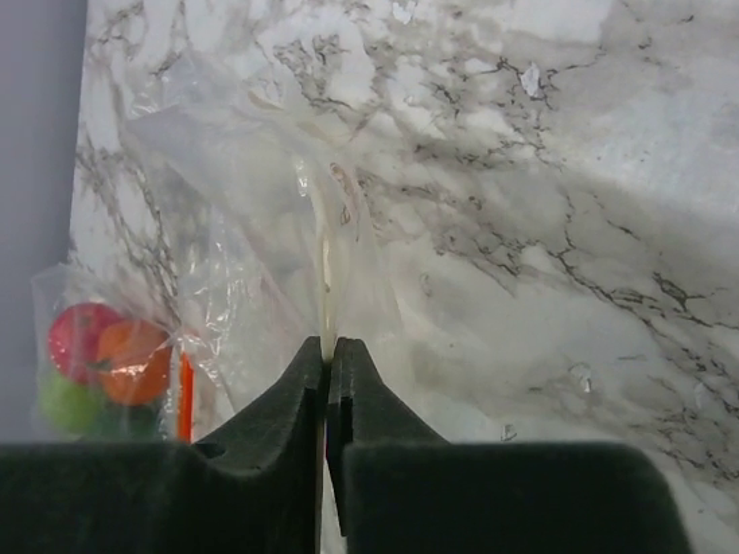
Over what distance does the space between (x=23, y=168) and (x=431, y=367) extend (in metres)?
0.64

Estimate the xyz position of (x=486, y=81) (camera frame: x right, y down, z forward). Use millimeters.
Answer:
(51, -86, 234)

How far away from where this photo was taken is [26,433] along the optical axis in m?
0.84

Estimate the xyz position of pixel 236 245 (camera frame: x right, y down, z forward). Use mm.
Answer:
(-97, -23, 384)

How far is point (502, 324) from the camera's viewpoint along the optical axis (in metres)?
0.23

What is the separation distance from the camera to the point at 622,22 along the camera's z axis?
0.19 meters

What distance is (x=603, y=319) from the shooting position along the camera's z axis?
20.3cm

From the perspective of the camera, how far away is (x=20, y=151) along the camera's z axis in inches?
25.56

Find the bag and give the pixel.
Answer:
[248,183]

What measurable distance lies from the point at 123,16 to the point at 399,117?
40.6 cm

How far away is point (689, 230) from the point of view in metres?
0.18

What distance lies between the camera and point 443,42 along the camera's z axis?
0.816ft

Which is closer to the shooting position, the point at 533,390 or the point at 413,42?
the point at 533,390

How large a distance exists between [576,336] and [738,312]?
0.06 m

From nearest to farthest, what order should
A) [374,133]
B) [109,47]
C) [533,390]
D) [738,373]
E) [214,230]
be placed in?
[738,373]
[533,390]
[374,133]
[214,230]
[109,47]

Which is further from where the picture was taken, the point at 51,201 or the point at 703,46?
the point at 51,201

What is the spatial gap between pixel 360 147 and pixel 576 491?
0.27 m

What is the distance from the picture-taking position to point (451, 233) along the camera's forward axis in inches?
9.92
